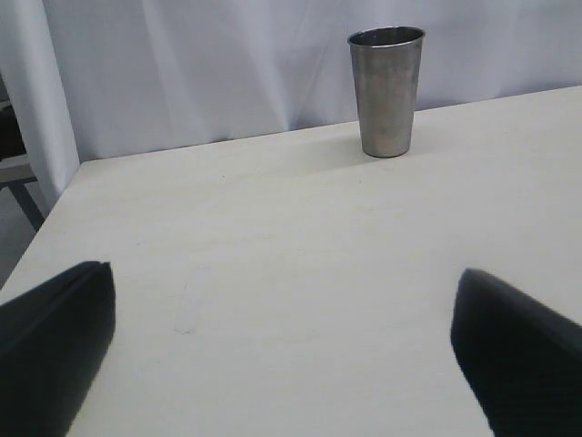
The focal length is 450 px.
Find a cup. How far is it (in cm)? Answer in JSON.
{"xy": [385, 54], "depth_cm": 48.6}
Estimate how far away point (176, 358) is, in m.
0.336
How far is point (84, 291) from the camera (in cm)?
9.1
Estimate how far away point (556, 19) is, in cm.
63.7
